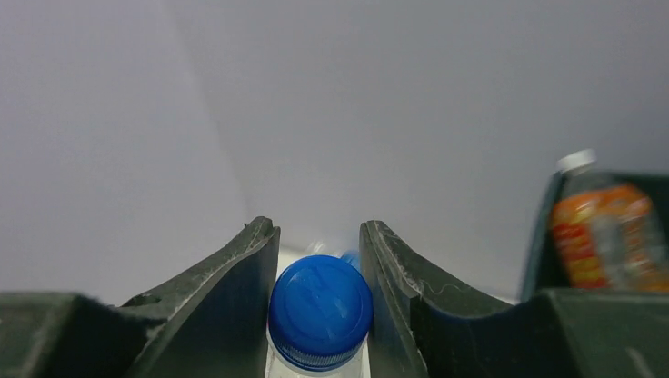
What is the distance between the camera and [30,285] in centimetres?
66.5

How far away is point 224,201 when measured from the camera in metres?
1.043

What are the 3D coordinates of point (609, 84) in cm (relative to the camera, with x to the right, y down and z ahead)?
(36.8, -14.1, 52.7)

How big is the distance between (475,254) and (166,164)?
2.259 feet

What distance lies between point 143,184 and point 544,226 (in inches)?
29.90

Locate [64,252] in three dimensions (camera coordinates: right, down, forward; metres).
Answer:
(-0.495, 0.116, 0.709)

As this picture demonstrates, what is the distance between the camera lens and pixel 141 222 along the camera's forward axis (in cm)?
84.0

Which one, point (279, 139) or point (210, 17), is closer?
point (210, 17)

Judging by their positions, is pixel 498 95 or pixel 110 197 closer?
pixel 498 95

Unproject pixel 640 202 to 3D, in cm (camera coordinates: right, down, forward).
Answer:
(35.9, 1.5, 46.6)

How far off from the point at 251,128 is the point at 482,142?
484 mm

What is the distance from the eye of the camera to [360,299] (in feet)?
0.379

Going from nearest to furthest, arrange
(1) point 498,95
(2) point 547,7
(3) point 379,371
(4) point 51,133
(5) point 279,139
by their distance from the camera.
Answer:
(3) point 379,371, (2) point 547,7, (1) point 498,95, (4) point 51,133, (5) point 279,139

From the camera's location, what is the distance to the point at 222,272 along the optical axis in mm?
90

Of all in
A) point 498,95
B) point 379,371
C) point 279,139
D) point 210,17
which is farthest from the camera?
point 279,139

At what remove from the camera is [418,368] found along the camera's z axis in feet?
0.208

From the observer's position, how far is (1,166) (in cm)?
61.7

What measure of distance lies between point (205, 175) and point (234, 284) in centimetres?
95.5

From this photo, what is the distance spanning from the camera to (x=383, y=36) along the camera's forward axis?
62.8cm

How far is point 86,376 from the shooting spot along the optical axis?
0.036 meters

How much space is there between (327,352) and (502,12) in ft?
1.843

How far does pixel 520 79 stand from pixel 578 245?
262 millimetres

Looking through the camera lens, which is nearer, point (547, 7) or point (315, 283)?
point (315, 283)
